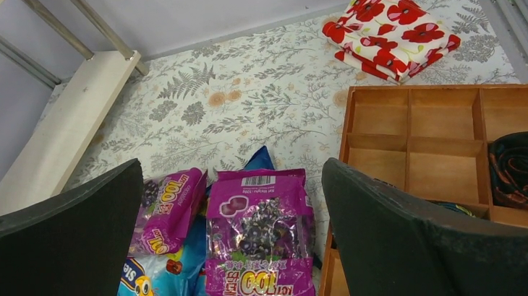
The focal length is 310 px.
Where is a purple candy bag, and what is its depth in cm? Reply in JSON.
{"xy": [261, 225], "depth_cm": 38.8}
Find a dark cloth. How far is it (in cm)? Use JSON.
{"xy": [513, 151], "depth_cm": 35.5}
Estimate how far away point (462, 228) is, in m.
0.064
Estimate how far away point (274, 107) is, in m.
0.602
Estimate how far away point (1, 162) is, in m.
0.854
